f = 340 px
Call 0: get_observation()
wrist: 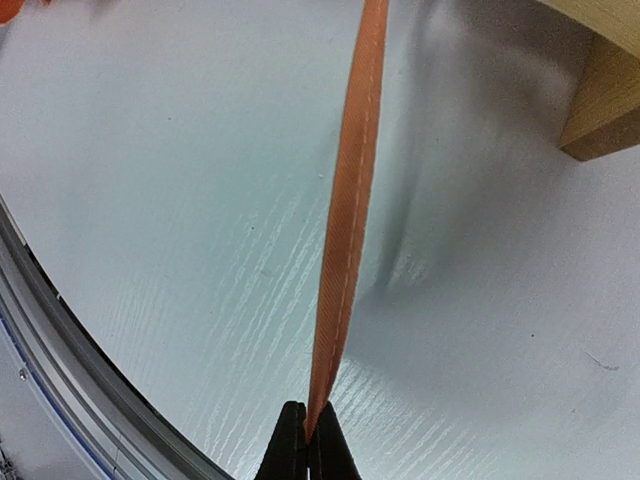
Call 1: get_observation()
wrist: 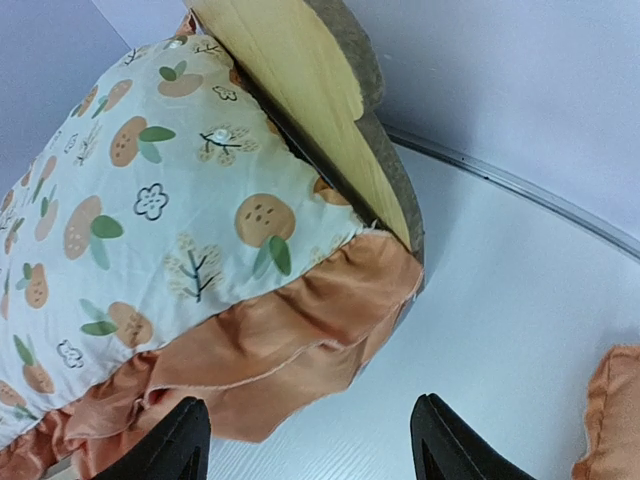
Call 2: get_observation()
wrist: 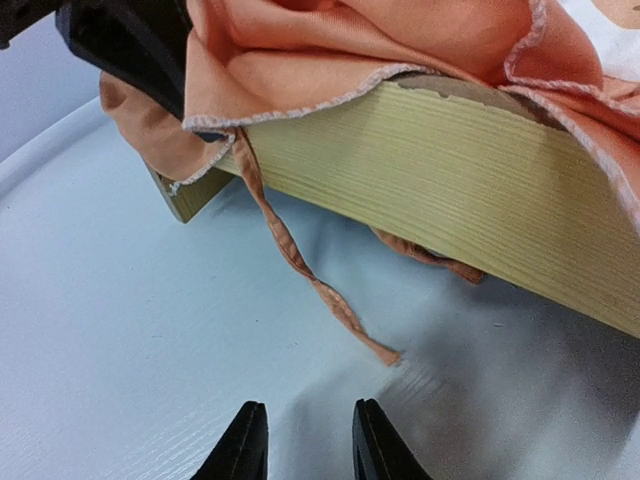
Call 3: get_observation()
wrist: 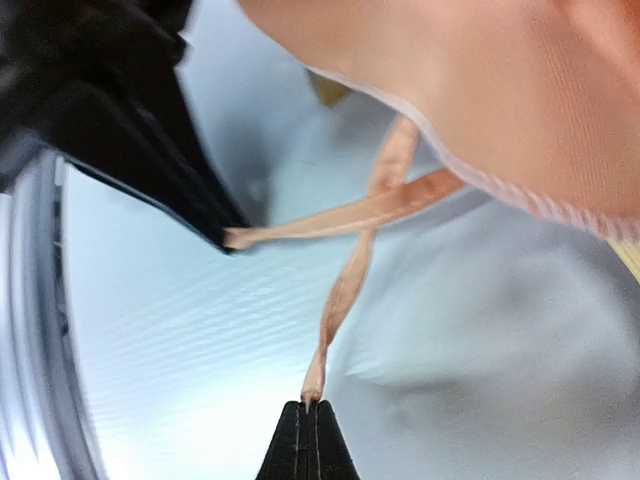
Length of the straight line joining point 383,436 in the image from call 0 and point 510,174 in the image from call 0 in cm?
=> Around 10.2 centimeters.
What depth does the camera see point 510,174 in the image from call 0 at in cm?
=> I'd estimate 9.1 centimeters.
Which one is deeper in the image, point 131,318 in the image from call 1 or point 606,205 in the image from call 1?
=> Probably point 606,205 in the image from call 1.
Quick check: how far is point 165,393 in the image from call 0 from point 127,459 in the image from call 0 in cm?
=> 7.1 centimeters
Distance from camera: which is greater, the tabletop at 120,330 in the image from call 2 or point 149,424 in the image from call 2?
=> The tabletop at 120,330 in the image from call 2 is the farther one.
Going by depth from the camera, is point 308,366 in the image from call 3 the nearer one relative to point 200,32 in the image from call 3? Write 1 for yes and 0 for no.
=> 1
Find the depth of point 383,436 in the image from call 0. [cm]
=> About 11.3 centimeters from the camera.
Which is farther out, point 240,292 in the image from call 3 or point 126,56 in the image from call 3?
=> Point 240,292 in the image from call 3 is more distant.
